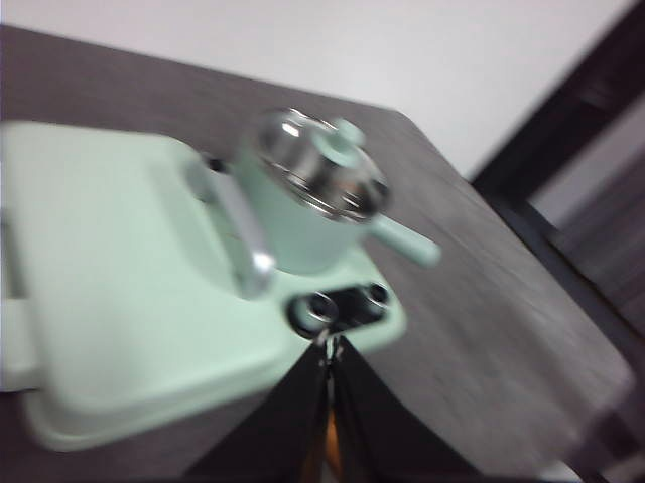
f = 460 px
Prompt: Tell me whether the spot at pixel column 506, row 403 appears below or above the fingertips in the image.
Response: below

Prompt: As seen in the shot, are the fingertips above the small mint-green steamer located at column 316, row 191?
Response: no

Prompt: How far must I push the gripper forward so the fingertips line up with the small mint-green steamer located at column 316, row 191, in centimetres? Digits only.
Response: 29.2

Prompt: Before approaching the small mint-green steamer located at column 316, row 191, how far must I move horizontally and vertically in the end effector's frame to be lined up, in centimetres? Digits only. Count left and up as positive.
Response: [1.3, -2.9]

